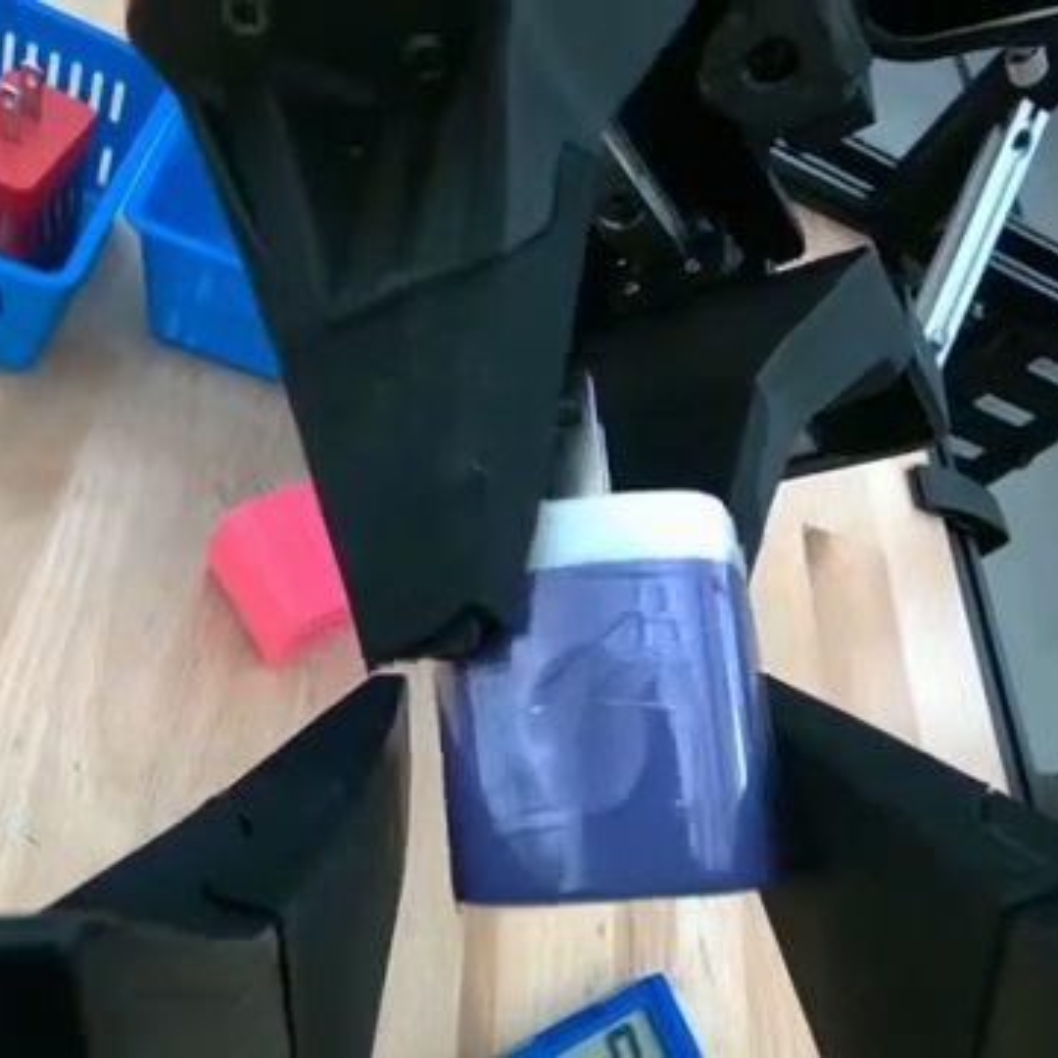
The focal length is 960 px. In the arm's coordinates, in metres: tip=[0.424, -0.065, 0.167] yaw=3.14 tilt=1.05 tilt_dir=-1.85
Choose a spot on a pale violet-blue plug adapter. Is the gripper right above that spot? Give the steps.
Pale violet-blue plug adapter: at (598, 721)
Going straight down, the gripper lands at: (226, 987)
Error right in the picture ≈ -0.009 m, ignoring height (the point only appears right of the landing spot because of the viewpoint)
Error up in the picture ≈ -0.014 m, ignoring height (the point only appears above the landing spot because of the viewpoint)
Picture right, in the arm's axes = (cos(yaw), sin(yaw)) = (cos(3.14), sin(3.14)) = (-1.000, 0.002)
Picture up, in the arm's axes = (-sin(yaw), cos(yaw)) = (-0.002, -1.000)
Move = error right * picture right + error up * picture up = -0.009 * (-1.000, 0.002) + (-0.014) * (-0.002, -1.000) = (0.009, 0.014) m
Goal = tip + move = (0.424, -0.065) + (0.009, 0.014) = (0.433, -0.051) m
Distance to move = sqrt(0.009^2 + 0.014^2) = 0.017 m
Lined up (within 0.02 m)? 0.017 < 0.02, so yes
